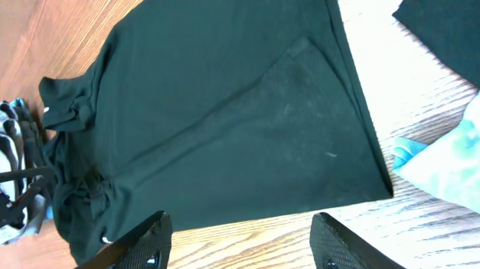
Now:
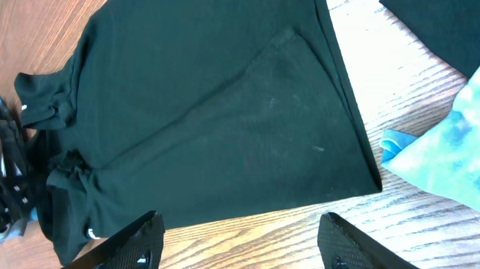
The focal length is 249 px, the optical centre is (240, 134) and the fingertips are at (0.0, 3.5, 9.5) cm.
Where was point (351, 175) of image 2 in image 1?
[363, 181]
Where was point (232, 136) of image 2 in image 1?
[247, 141]
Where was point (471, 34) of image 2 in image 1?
out of view
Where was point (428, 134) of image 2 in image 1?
[439, 142]
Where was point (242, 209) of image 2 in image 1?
[253, 212]
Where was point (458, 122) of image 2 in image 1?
[470, 131]
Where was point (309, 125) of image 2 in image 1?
[322, 132]
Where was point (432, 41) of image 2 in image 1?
[444, 53]
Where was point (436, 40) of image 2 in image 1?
[448, 52]
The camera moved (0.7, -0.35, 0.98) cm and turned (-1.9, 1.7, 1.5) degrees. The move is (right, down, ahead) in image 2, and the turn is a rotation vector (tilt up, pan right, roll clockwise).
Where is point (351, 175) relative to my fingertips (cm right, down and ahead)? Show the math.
Match in image 1: (363, 181)
Lens distortion: small
With the camera's turn undone = (363, 181) rotated by (1.9, -1.7, -1.5) degrees = (354, 169)
Shift in y = 169 - 175 = -6 px, too small to triangulate
Estimated depth ≈ 19.9 cm
Right of the camera = (x - centre x) × depth / focal length = (351 - 240) × 19.9 / 249 = 8.9 cm
Down from the camera = (y - centre y) × depth / focal length = (175 - 134) × 19.9 / 249 = 3.3 cm
Offset = (right, down, depth) - fingertips = (8.9, 3.3, 19.9) - (0.0, 3.5, 9.5) = (8.9, -0.2, 10.4) cm
Between the fingers? no
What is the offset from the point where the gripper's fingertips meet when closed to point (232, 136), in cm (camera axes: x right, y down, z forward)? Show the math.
Match in image 1: (247, 141)
Lens distortion: small
With the camera's turn undone = (247, 141) rotated by (1.9, -1.7, -1.5) degrees = (240, 133)
Shift in x = 240 - 232 = 8 px, too small to triangulate
Estimated depth ≈ 25.6 cm
Right of the camera = (x - centre x) × depth / focal length = (232 - 240) × 25.6 / 249 = -0.8 cm
Down from the camera = (y - centre y) × depth / focal length = (136 - 134) × 25.6 / 249 = 0.2 cm
Offset = (right, down, depth) - fingertips = (-0.8, 0.2, 25.6) - (0.0, 3.5, 9.5) = (-0.8, -3.3, 16.1) cm
Between the fingers? no
